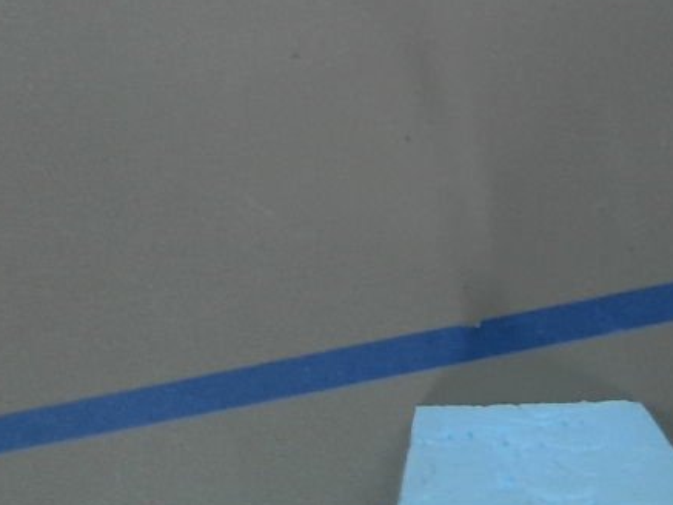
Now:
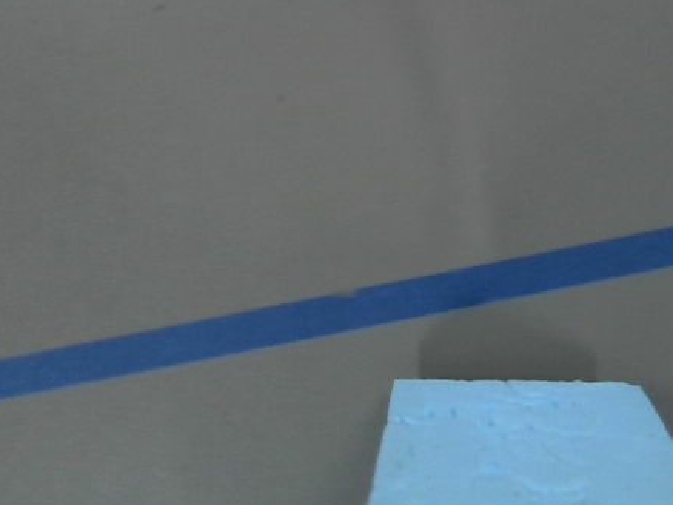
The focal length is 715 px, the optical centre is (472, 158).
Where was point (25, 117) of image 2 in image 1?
[251, 133]
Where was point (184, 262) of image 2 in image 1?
[409, 270]
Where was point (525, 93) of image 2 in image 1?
out of view
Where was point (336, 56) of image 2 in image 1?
[553, 57]
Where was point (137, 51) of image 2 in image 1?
[358, 63]
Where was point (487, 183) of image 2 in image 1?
out of view
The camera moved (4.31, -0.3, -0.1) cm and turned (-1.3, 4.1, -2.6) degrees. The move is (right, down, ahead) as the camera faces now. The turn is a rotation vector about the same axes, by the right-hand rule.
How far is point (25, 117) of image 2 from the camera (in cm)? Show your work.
In image 1: (251, 133)
Lens distortion: small
Corrected for the turn = (251, 133) rotated by (1.3, -4.1, 2.6) degrees = (195, 104)
Shift in x = 195 - 25 = 170 px
Pixels from centre = 195 - 472 = -277 px
Depth = (focal length × move right - pixels from centre × move ahead) / shift = (715 × 4.31 - (-277) × (-0.1)) / 170 = (3081.65 - 27.7) / 170 = 3053.95 / 170 = 18.0 cm
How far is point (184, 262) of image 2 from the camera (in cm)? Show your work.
In image 1: (409, 270)
Lens distortion: small
Corrected for the turn = (409, 270) rotated by (1.3, -4.1, 2.6) degrees = (353, 250)
Shift in x = 353 - 184 = 169 px
Pixels from centre = 353 - 472 = -119 px
Depth = (focal length × move right - pixels from centre × move ahead) / shift = (715 × 4.31 - (-119) × (-0.1)) / 169 = (3081.65 - 11.9) / 169 = 3069.75 / 169 = 18.2 cm
